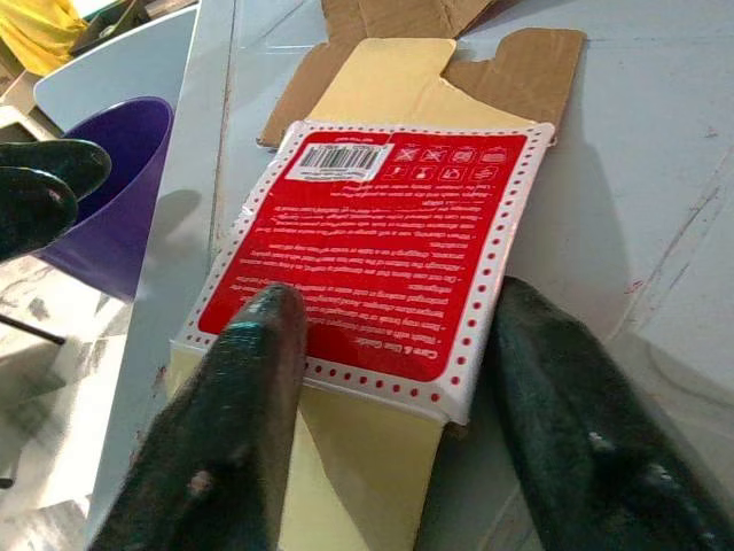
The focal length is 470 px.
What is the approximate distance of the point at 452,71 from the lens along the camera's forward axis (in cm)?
15.9

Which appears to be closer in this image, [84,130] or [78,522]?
[84,130]

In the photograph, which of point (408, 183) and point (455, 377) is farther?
point (408, 183)

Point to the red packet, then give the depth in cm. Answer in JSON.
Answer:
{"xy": [374, 247], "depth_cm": 11.5}

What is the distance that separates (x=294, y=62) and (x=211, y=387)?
0.586ft

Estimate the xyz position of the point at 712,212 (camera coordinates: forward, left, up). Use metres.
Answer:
(0.100, -0.075, 0.011)

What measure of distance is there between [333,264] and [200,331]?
0.039 meters

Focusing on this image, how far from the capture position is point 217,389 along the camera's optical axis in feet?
0.213

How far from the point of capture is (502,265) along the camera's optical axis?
0.096 metres

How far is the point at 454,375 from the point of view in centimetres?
8.7

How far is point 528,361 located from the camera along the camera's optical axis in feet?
0.242

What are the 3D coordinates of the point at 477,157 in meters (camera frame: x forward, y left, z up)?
(0.121, -0.030, 0.028)

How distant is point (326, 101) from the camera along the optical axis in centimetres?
17.2

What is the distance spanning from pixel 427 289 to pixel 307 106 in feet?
0.357

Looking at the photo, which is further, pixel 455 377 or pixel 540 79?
pixel 540 79

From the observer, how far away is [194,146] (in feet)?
0.657

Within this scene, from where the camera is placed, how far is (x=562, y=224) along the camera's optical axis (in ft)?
0.355

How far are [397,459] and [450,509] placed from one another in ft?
0.042
